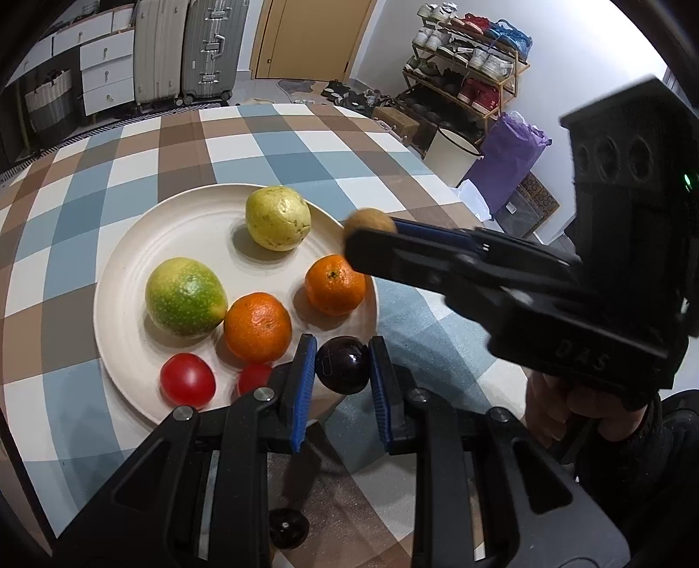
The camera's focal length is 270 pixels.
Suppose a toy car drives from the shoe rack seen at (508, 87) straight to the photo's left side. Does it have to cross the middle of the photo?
yes
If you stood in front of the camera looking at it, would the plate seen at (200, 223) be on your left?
no
